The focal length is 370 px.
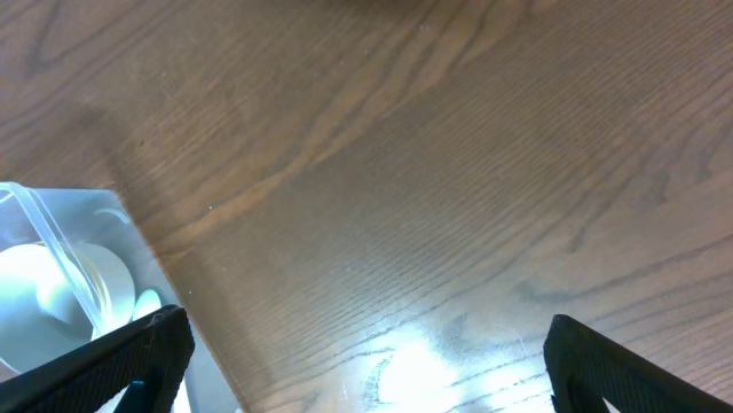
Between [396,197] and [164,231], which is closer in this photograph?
[396,197]

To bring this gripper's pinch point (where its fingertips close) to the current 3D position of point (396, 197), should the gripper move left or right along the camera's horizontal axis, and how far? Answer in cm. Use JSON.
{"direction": "right", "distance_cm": 2.9}

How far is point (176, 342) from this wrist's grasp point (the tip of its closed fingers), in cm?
4.7

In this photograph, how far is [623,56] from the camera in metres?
0.283

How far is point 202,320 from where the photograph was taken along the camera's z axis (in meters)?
0.367

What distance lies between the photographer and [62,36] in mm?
364

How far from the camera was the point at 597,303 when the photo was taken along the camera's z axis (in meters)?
0.302

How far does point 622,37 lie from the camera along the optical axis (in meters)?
0.282

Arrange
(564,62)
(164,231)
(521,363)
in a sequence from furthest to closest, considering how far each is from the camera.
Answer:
(164,231), (521,363), (564,62)

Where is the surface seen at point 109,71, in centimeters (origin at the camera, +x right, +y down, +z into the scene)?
(-24.7, -13.0, 35.9)

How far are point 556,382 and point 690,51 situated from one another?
0.313 metres

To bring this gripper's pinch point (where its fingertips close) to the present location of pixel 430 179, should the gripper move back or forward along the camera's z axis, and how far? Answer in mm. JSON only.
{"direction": "forward", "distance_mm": 221}

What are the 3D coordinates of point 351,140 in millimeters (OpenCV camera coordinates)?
(-11, -56, 325)

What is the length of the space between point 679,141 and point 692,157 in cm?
1.5

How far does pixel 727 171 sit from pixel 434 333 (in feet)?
0.846

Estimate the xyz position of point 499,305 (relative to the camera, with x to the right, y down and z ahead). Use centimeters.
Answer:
(11.7, 8.6, 31.6)

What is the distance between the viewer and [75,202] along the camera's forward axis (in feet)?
1.142

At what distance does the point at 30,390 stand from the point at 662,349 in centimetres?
38.9

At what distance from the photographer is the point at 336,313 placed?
342 millimetres

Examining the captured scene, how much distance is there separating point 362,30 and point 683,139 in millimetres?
266

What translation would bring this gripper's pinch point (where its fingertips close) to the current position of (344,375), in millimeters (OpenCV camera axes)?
(-18, 125, 252)

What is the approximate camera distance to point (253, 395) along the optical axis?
1.197ft

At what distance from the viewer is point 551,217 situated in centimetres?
30.2

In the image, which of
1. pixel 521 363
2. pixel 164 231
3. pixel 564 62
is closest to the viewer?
pixel 564 62

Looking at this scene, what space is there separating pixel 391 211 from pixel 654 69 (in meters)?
0.230

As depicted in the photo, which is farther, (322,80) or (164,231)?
(164,231)

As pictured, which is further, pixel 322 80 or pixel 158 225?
pixel 158 225
